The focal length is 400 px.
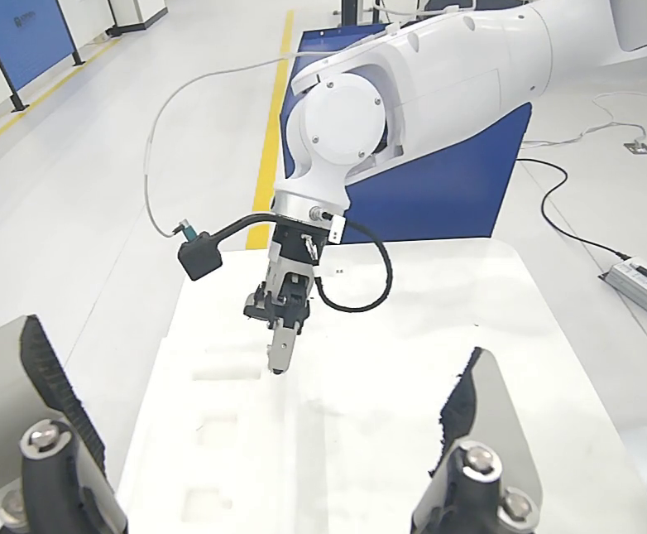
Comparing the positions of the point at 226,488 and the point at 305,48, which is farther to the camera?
the point at 305,48

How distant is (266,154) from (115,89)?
2.300 metres

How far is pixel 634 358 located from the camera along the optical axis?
1321 mm

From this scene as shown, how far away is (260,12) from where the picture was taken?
17.992 feet

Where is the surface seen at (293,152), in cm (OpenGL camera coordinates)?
(-3.0, 11.0, -40.6)

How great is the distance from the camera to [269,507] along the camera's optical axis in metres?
0.373

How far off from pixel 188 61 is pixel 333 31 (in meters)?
3.654

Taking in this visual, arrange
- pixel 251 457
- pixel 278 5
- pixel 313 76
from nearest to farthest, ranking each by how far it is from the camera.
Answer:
pixel 313 76 → pixel 251 457 → pixel 278 5

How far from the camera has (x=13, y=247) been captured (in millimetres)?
1876

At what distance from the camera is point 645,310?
1479 mm

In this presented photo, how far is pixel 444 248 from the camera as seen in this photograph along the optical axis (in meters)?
0.767

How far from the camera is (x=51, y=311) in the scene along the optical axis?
1.507 m

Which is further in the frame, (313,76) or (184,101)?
(184,101)

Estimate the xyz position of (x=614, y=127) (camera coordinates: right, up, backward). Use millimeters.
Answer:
(1717, 820, -2643)

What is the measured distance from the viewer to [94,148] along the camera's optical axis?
2.762m

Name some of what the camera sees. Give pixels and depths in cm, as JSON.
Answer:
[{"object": "foam block", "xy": [222, 466], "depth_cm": 41.3}, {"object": "blue cabinet", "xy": [438, 193], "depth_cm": 79.3}]

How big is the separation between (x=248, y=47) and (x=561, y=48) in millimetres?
4649

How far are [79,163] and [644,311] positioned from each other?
3104 millimetres
